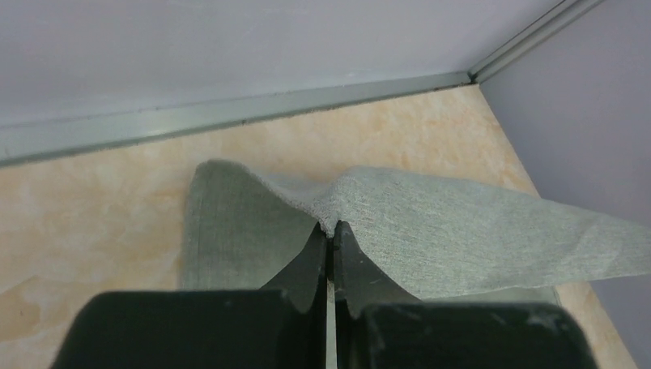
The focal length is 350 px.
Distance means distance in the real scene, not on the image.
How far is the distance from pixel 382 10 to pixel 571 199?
51.4 centimetres

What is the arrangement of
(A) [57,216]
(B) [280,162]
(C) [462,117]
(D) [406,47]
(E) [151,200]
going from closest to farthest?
(A) [57,216] → (E) [151,200] → (B) [280,162] → (D) [406,47] → (C) [462,117]

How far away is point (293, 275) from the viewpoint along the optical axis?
0.292ft

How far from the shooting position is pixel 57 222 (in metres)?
0.208

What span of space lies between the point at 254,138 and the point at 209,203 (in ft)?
0.249

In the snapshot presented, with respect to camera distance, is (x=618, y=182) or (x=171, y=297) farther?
(x=618, y=182)

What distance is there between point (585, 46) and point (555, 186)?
233 mm

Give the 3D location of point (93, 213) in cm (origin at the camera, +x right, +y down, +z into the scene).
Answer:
(-14.5, 1.8, 21.9)

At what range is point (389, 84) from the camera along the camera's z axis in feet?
1.473

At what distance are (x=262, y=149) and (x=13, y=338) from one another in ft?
0.643

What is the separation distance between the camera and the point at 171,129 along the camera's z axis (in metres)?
0.268

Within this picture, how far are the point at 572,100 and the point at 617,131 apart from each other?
3.13 inches

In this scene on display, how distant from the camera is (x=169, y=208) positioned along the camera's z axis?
245mm

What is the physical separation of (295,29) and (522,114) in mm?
513

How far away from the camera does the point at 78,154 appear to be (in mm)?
228

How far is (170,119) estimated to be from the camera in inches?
10.65

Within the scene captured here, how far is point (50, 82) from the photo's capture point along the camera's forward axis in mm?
204

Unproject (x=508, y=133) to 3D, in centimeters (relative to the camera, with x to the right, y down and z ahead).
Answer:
(34.1, -9.5, 64.2)

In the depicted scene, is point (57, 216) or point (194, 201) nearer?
point (57, 216)

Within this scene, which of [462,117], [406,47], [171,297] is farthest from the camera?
[462,117]

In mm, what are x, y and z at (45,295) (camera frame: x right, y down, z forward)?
(-153, 61, 193)

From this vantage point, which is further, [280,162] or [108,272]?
[280,162]

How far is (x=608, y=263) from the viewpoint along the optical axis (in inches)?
12.96
